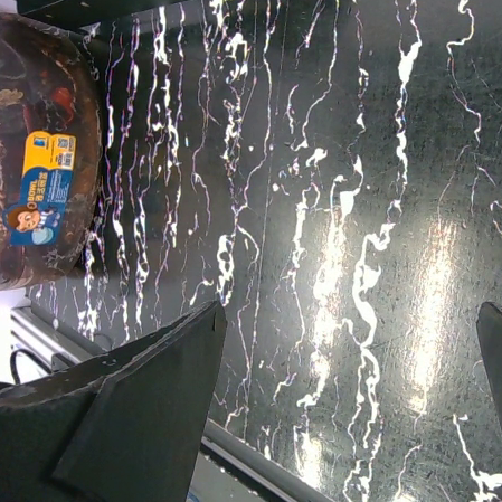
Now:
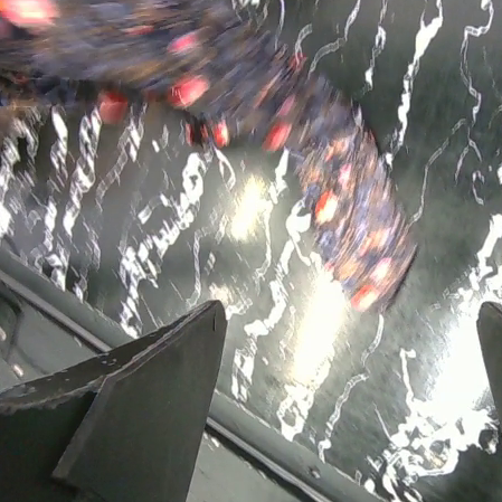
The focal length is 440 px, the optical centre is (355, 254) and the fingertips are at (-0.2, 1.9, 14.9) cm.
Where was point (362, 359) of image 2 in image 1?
[414, 428]
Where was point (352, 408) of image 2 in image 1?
[413, 482]
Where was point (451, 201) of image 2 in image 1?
[472, 239]
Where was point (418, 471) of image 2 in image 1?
out of view
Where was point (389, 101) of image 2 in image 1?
[385, 143]
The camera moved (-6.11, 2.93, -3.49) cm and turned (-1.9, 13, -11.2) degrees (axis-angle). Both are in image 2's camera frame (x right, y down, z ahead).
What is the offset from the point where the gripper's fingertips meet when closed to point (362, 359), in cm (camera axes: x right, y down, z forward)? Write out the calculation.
Match in image 1: (414, 428)
Lens distortion: small
Without the rotation = (414, 428) rotated by (1.9, -13, 11.2) degrees = (281, 410)
Parallax in x = 281 − 362 = -81 px
Pixels from centre = 281 − 355 = -74 px
Depth = (focal length × move right − pixels from centre × move ahead) / parallax = (440 × (-6.11) − (-74) × (-3.49)) / (-81) = (-2688.4 − 258.26) / (-81) = -2946.66 / (-81) = 36.4 cm
Right of the camera = (x − centre x) × depth / focal length = (362 − 355) × 36.4 / 440 = 0.6 cm
Down from the camera = (y − centre y) × depth / focal length = (359 − 254) × 36.4 / 440 = 8.7 cm
Offset = (right, down, depth) − fingertips = (0.6, 8.7, 36.4) − (-0.2, 1.9, 14.9) = (0.8, 6.8, 21.5) cm
Between the fingers? no
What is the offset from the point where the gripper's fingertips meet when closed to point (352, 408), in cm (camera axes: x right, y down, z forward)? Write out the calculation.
Match in image 1: (413, 482)
Lens distortion: small
Without the rotation = (413, 482) rotated by (1.9, -13, 11.2) degrees = (270, 463)
Parallax in x = 270 − 352 = -82 px
Pixels from centre = 270 − 355 = -85 px
Depth = (focal length × move right − pixels from centre × move ahead) / parallax = (440 × (-6.11) − (-85) × (-3.49)) / (-82) = (-2688.4 − 296.65) / (-82) = -2985.05 / (-82) = 36.4 cm
Right of the camera = (x − centre x) × depth / focal length = (352 − 355) × 36.4 / 440 = -0.2 cm
Down from the camera = (y − centre y) × depth / focal length = (408 − 254) × 36.4 / 440 = 12.7 cm
Offset = (right, down, depth) − fingertips = (-0.2, 12.7, 36.4) − (-0.2, 1.9, 14.9) = (0.0, 10.8, 21.5) cm
Between the fingers? no
